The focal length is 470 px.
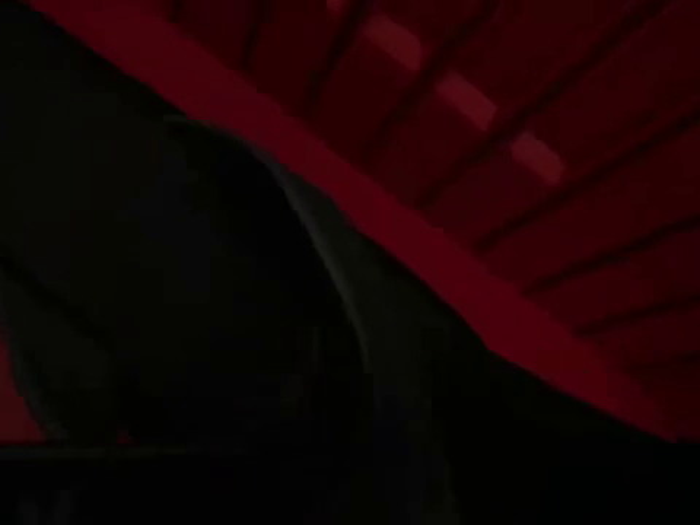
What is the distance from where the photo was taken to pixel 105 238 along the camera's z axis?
0.487 feet

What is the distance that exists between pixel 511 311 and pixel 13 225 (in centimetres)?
18.9

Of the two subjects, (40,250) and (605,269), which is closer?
(40,250)

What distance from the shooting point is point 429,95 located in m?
0.165

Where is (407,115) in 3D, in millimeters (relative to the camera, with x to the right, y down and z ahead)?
(21, -54, 175)

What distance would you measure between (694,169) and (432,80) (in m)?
0.083

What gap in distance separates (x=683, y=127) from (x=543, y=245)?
64 mm

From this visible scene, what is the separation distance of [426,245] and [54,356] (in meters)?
0.142

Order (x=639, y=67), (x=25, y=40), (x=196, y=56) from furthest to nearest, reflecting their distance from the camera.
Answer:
(x=196, y=56)
(x=25, y=40)
(x=639, y=67)

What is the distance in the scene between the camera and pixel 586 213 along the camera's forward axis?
0.551ft

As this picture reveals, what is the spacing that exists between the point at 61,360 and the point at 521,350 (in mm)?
170

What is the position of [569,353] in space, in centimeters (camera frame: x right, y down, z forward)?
(9.7, 4.0, 21.2)

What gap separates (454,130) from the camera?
170mm

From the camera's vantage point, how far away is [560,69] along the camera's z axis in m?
0.139

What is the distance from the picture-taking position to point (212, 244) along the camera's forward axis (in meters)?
0.155

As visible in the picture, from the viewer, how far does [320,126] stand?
7.85 inches

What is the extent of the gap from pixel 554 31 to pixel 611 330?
12.9 centimetres

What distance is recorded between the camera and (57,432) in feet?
0.344

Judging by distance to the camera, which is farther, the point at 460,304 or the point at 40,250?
the point at 460,304

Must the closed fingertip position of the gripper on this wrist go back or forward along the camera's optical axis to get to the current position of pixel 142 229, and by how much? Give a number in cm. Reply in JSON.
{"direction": "forward", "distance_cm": 4.3}

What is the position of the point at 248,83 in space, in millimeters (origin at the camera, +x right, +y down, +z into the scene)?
(-44, -77, 202)

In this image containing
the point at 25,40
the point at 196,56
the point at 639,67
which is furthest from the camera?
the point at 196,56

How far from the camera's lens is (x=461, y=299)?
0.656 feet

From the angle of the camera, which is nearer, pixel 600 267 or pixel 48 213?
pixel 48 213

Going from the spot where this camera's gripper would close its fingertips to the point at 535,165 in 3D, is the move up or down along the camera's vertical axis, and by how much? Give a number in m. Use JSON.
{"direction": "up", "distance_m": 0.053}

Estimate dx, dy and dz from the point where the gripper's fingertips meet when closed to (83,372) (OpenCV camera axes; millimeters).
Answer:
(-77, 9, 13)

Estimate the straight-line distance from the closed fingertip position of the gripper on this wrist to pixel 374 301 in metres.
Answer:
0.024
